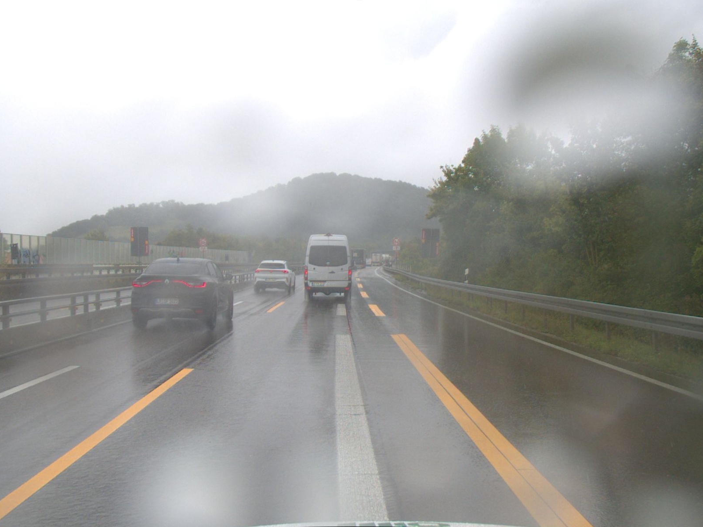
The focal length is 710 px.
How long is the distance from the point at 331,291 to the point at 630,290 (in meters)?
11.7

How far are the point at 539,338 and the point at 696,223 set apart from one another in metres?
5.86

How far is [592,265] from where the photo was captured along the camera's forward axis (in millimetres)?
24477

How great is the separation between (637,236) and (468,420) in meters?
18.3

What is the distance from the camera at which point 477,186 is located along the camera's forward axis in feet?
149

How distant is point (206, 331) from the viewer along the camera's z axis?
14.9m

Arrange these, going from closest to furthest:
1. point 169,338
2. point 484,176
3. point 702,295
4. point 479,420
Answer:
point 479,420 < point 169,338 < point 702,295 < point 484,176

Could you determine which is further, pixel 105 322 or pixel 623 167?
pixel 623 167

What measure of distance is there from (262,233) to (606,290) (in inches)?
677

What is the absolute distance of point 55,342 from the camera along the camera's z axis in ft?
42.7

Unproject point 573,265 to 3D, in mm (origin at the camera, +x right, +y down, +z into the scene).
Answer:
(8264, 67, 26372)

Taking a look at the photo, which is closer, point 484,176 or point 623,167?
point 623,167

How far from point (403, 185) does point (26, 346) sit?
190 ft

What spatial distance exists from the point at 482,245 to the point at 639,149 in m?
22.7

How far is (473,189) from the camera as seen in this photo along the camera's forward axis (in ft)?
151

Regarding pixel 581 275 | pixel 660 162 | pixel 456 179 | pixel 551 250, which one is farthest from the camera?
pixel 456 179

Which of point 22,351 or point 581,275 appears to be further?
point 581,275

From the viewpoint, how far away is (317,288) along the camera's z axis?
1127 inches

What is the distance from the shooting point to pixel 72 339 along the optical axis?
13.2m

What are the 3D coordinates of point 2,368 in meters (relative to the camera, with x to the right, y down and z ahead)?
(-4.92, 1.41, 10.03)

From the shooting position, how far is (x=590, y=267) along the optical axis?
79.5 feet

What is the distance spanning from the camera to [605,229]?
24385 millimetres

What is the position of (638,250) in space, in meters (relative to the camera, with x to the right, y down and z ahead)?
(8.03, -0.34, 19.80)
